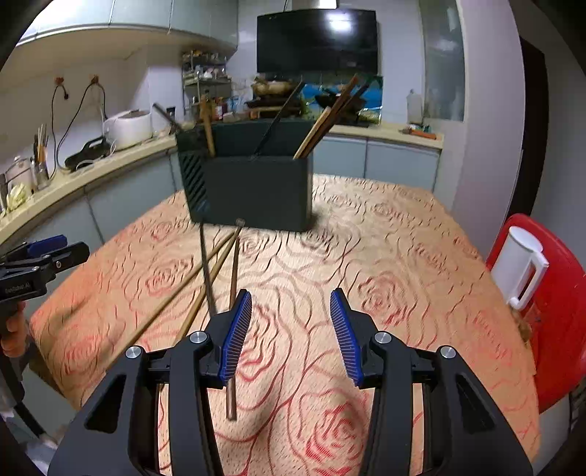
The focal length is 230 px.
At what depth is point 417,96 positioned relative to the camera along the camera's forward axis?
3.578 feet

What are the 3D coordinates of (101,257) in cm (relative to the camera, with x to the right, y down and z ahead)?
(-32.5, 3.0, 28.5)

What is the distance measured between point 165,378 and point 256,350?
12.7 cm

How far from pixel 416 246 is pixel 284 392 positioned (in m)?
0.275

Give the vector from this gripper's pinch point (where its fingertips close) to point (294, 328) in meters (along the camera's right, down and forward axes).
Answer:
(0.002, 0.046, 0.069)

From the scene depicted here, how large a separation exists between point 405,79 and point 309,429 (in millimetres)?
1786

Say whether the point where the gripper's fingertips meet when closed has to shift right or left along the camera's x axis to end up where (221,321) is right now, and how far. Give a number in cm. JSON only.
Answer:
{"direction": "left", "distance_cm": 3.1}

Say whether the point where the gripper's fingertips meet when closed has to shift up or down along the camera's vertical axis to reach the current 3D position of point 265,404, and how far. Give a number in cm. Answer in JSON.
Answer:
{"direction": "down", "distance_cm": 8.7}

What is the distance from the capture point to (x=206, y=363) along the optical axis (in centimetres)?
6.6

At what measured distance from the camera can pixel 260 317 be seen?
8.25 inches

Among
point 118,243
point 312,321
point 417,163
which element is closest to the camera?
point 312,321

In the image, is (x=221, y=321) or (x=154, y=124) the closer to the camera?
(x=221, y=321)

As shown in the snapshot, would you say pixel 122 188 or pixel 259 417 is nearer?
pixel 259 417

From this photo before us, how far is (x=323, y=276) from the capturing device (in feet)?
0.855

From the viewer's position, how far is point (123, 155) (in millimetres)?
656

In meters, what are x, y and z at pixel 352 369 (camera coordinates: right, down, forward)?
(0.022, 0.046, 0.068)

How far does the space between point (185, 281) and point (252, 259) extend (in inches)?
3.59

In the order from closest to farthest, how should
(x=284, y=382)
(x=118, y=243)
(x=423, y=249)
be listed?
(x=284, y=382), (x=423, y=249), (x=118, y=243)

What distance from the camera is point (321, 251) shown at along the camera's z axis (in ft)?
0.989

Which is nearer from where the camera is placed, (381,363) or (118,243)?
(381,363)

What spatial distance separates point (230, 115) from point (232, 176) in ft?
4.395

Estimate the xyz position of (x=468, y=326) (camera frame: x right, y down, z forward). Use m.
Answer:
(0.194, 0.094, 0.175)

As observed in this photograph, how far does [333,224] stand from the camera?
0.363m

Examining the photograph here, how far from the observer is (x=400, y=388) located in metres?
0.050

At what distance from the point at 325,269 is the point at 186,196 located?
26.2 cm

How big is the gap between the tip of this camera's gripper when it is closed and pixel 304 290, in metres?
0.114

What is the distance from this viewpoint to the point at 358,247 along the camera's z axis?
1.010ft
